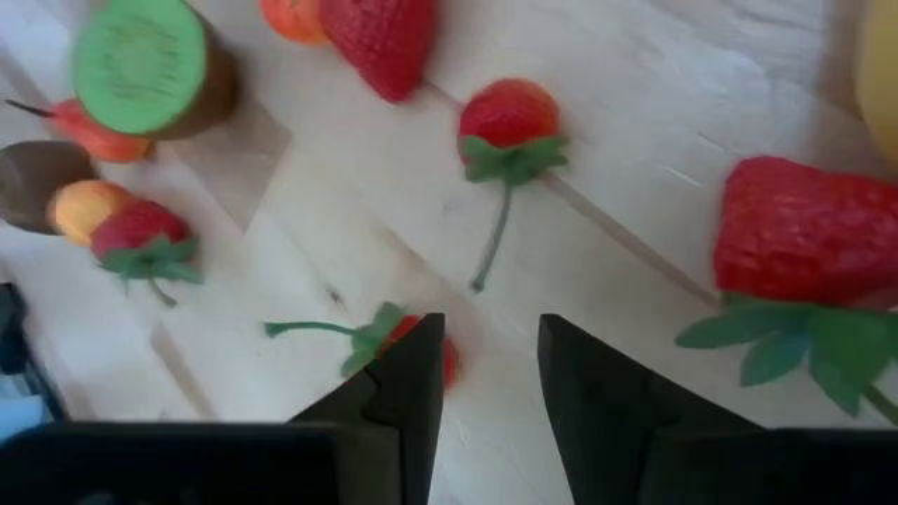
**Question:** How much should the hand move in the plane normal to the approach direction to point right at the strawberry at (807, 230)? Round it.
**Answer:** For the TCP to aim directly at the strawberry at (807, 230), the required in-plane correction is 0.05m right and 0.03m up.

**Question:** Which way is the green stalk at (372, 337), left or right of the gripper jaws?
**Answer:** The green stalk at (372, 337) is positioned to the gripper's left.

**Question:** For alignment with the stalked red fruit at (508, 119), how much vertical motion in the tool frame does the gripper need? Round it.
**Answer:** From the hand camera's perspective, the stalked red fruit at (508, 119) is offset from the gripper centerline by 0.05m up.

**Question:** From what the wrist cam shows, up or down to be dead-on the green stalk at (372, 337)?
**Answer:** To line up on the green stalk at (372, 337), the camera view shows the gripper should go down.

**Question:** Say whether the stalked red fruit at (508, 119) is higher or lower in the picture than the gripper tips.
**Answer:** In the picture, the stalked red fruit at (508, 119) appears higher than the gripper tips.

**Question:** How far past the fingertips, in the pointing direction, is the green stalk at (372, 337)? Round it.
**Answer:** Measured along the approach axis, the fingertips are short of the green stalk at (372, 337) by 0.02m.

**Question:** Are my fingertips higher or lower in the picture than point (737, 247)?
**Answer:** The fingertips are lower in the picture.

